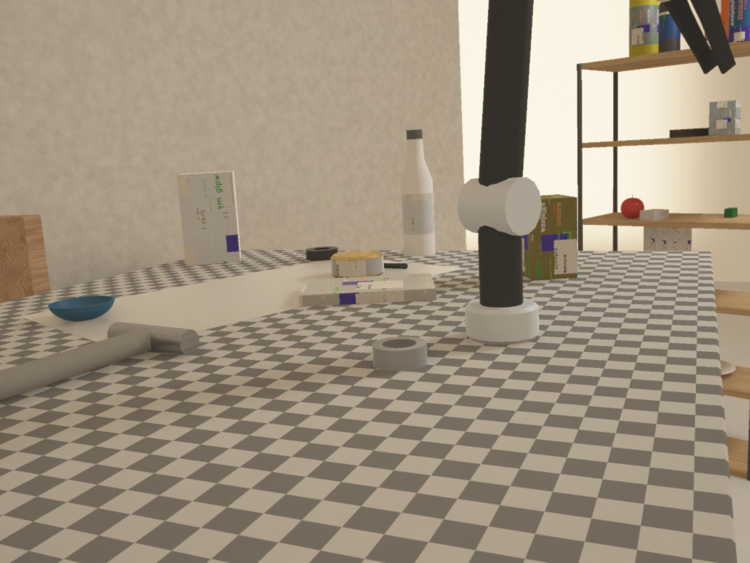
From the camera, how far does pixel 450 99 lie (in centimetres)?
616.0

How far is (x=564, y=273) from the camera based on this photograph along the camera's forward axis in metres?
1.059

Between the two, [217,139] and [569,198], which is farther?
[217,139]

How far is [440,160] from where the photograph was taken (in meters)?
6.135

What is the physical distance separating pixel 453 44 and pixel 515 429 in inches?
236.96

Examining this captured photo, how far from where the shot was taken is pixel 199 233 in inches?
54.93

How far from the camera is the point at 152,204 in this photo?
13.983 ft

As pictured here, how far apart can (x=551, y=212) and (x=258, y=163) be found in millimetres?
3935

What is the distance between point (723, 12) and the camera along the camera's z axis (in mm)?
2159

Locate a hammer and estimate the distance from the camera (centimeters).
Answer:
(97, 355), 70.6 centimeters

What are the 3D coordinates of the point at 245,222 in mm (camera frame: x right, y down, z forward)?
(-837, -382, 4749)

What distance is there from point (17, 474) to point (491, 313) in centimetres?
43.5

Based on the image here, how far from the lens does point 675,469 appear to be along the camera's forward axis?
43.4cm

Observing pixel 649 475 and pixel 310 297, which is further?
pixel 310 297

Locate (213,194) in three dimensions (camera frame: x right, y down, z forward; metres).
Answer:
(-0.306, -0.164, 1.387)

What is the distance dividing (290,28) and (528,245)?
422.6cm

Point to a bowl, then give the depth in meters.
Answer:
(83, 311), 0.928 meters

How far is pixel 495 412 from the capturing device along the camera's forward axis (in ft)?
1.784

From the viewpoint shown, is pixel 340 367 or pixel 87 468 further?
pixel 340 367
